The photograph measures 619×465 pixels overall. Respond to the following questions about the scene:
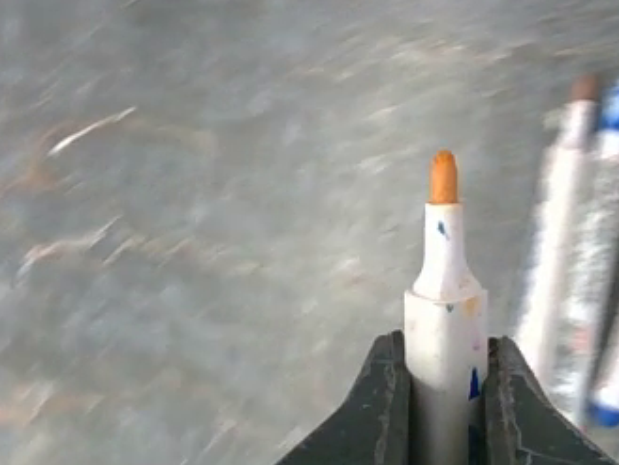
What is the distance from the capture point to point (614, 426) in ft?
0.720

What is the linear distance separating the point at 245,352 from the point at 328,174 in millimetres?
67

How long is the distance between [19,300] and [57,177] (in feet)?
0.158

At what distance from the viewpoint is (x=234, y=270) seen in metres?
0.274

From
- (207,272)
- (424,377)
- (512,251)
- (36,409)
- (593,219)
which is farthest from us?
(36,409)

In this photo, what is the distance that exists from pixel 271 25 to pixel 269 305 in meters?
0.088

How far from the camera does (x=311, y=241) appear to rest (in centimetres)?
26.1

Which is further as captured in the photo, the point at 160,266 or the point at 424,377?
the point at 160,266

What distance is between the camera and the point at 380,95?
24.6 cm

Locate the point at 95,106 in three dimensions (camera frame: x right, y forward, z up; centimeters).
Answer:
(-6.9, 29.0, 4.2)

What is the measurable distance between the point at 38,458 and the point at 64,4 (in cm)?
16.2

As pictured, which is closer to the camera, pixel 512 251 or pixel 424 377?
pixel 424 377

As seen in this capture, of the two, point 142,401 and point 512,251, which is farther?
point 142,401

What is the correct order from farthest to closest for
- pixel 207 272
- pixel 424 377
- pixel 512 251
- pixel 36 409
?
pixel 36 409
pixel 207 272
pixel 512 251
pixel 424 377

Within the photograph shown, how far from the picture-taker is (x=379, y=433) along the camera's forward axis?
96mm

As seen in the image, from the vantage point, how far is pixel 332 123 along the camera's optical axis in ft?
0.833

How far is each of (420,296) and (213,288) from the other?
16.8 cm

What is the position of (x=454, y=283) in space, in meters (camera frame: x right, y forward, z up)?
(0.021, 0.115, -0.007)

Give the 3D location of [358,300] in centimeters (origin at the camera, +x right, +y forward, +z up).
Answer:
(1.6, 25.7, -2.1)

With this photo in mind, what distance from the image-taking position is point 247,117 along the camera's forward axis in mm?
266

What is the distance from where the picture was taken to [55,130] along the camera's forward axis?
0.978 feet

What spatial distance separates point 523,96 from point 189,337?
0.138 metres

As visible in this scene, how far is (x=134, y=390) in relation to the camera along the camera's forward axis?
0.974 feet
